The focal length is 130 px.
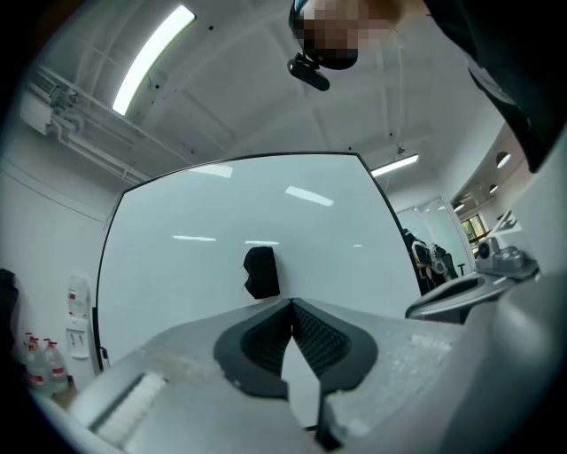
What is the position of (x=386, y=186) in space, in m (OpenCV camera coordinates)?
(2.838, -1.157, 3.142)

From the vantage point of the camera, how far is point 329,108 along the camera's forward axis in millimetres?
1766

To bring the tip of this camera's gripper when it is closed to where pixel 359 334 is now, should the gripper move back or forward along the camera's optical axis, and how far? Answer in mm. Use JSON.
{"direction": "back", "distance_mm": 57}

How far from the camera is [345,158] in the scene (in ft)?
1.637

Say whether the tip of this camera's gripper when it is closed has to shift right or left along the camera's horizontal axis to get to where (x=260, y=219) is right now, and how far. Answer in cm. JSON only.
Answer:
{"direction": "left", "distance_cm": 7.6}

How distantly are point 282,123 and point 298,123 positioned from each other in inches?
11.15

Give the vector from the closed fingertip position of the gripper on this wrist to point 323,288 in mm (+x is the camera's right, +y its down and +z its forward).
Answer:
(82, 90, 182)

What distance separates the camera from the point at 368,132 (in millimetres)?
2177

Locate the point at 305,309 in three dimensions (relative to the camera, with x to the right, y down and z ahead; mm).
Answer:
(15, 61, 89)

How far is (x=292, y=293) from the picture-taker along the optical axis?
11.31 inches

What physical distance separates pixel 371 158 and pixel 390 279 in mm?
3653

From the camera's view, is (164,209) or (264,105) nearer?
(164,209)

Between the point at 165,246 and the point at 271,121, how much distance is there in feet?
7.996

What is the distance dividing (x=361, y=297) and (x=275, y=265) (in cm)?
22.7

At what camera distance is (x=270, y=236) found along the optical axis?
34.6 centimetres

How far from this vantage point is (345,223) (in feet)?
1.205

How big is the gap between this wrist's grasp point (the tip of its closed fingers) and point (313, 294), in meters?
0.210

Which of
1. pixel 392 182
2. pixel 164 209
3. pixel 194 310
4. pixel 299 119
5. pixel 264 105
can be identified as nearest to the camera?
pixel 194 310

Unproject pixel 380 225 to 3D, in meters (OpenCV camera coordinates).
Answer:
(0.299, -0.007, 0.369)

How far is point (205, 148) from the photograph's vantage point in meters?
2.093

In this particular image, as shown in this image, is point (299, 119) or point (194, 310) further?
point (299, 119)

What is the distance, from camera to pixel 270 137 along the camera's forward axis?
2.183 metres

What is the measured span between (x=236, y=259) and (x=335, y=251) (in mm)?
254

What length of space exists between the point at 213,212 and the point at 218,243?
0.104m

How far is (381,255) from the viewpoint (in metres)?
0.328

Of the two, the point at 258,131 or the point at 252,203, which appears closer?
the point at 252,203

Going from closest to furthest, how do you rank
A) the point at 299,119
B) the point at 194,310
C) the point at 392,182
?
the point at 194,310, the point at 299,119, the point at 392,182
